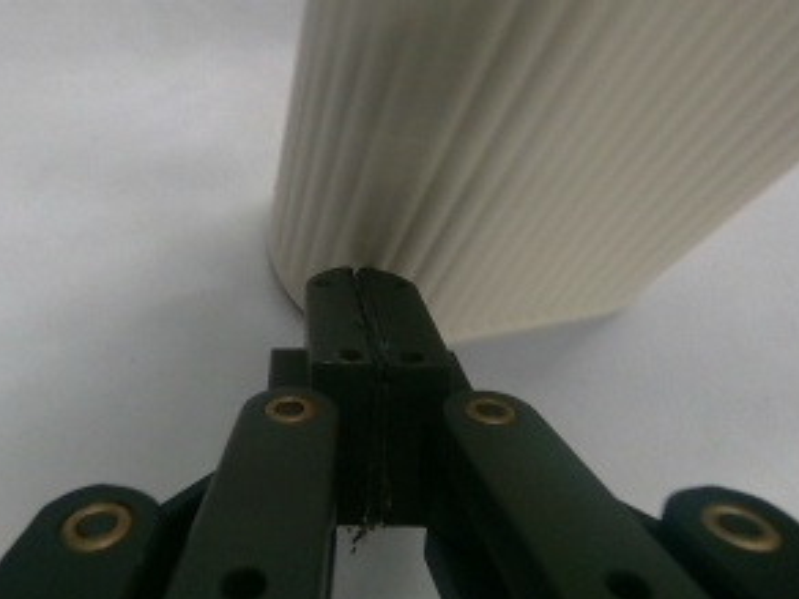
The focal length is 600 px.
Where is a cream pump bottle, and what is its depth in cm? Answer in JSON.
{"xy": [573, 151], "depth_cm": 9.1}
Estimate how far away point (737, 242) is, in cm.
16.6
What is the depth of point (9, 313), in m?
0.121
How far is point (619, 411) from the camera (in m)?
0.135
